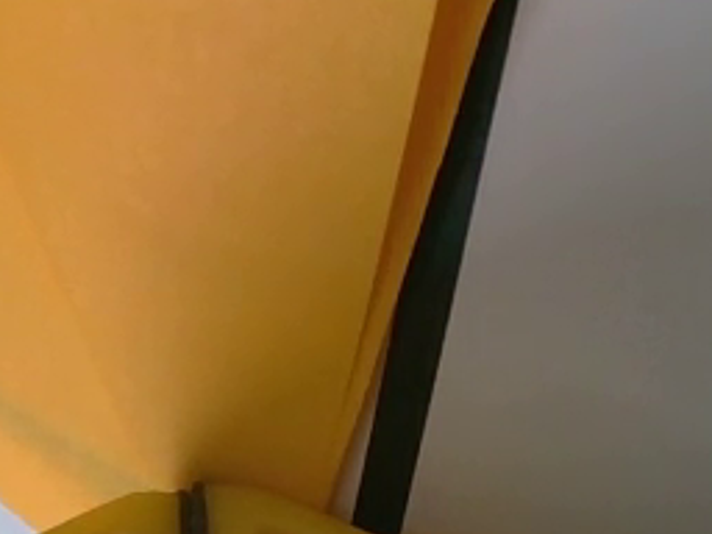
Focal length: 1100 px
<question>What's the z-distance of the spot at pixel column 476, row 474 from the camera (cm)? Answer in JSON.</question>
<answer>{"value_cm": 8.3}</answer>
<question>the depth at the spot at pixel column 540, row 29 (cm)? Answer in JSON.</question>
<answer>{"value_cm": 7.0}</answer>
<question>Does the spot at pixel column 298, row 507 sit beyond the 20 cm mark from the camera? Answer in JSON.</question>
<answer>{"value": false}</answer>
<question>From this vantage point, how far off is the spot at pixel column 201, row 107 (cm)? Answer in JSON.</question>
<answer>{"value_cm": 8.1}</answer>
